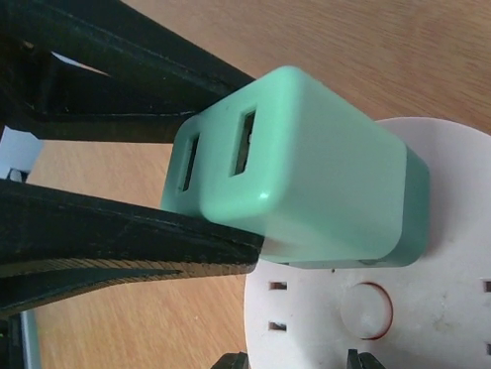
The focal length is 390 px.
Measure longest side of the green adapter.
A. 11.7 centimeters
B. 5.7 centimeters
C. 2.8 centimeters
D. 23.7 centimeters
B
